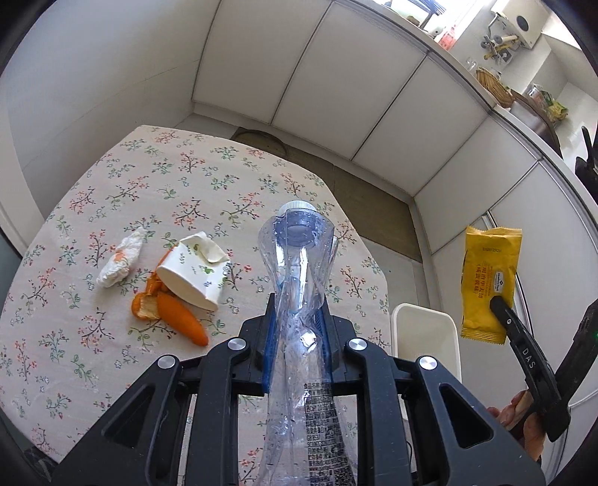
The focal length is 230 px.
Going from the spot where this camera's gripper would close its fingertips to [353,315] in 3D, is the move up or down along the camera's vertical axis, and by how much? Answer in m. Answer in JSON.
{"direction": "down", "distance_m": 0.076}

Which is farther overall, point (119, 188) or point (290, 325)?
point (119, 188)

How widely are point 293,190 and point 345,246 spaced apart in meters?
0.144

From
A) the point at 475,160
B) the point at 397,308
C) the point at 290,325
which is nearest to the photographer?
the point at 290,325

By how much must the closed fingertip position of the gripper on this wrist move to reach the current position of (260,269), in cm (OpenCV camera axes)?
(-5.4, 0.1, 19.3)

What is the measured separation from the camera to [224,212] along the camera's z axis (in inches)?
13.49

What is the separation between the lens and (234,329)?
0.262 metres

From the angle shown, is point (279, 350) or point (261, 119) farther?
point (261, 119)

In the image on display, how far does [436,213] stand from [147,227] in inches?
41.51

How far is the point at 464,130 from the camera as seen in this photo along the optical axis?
741mm

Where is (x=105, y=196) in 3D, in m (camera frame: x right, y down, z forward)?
(-0.309, -0.076, 0.267)

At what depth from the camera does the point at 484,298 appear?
0.630 feet

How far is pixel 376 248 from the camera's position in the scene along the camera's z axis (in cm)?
87.0

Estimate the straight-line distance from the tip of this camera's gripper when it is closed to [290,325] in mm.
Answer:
41

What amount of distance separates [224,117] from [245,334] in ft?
3.553

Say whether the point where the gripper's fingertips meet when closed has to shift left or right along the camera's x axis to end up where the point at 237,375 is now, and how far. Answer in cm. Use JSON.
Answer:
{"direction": "left", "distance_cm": 2.0}

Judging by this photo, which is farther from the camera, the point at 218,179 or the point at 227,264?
the point at 218,179

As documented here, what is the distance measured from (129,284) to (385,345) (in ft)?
1.265

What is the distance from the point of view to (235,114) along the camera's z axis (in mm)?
897

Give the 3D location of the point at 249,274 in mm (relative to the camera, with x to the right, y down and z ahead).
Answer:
(-67, 42, 312)

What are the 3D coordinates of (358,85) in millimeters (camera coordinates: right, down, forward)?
(233, -614, 715)

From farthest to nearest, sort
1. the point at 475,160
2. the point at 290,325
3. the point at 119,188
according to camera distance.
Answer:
the point at 475,160
the point at 119,188
the point at 290,325

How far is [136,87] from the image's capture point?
419 millimetres

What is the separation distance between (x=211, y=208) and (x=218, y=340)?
0.648 feet

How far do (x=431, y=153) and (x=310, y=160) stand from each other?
1.895 feet

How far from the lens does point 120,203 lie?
10.82 inches

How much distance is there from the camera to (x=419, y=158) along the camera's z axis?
0.919 metres
